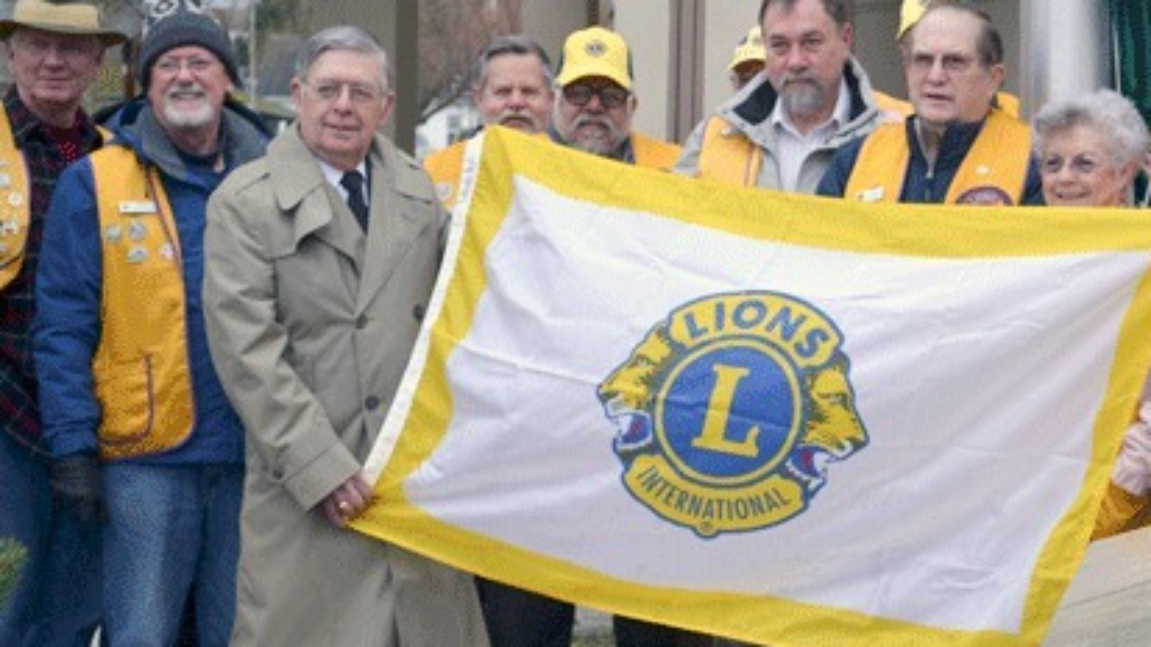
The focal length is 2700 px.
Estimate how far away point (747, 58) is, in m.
9.49
